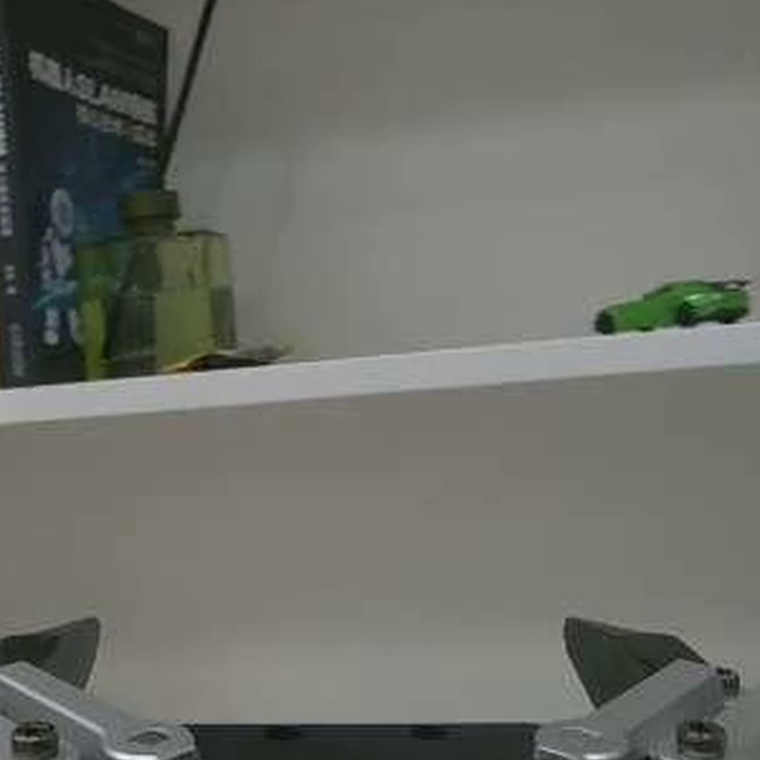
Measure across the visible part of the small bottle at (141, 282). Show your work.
Actual size ≈ 9.6 cm
Opposite edges: (81, 288), (230, 275)
Size in the image = sqrt((230 - 81)^2 + (288 - 275)^2) = 150 px
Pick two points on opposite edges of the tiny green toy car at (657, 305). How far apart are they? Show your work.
Actual size ≈ 7.6 cm
Opposite edges: (597, 311), (749, 298)
Size in the image = sqrt((749 - 597)^2 + (311 - 298)^2) = 153 px
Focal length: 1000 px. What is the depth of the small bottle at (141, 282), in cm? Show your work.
Distance = focal length * actual size / size in the image = 1000 * 9.6 / 150 = 64.0 cm
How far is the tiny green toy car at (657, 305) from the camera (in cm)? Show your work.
Distance = focal length * actual size / size in the image = 1000 * 7.6 / 153 = 49.7 cm
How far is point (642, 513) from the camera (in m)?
0.685
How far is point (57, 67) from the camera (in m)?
0.619
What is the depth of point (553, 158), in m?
0.685
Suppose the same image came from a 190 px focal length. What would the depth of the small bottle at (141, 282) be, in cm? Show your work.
Distance = focal length * actual size / size in the image = 190 * 9.6 / 150 = 12.2 cm
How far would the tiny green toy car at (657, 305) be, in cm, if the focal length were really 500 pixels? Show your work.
Distance = focal length * actual size / size in the image = 500 * 7.6 / 153 = 24.8 cm
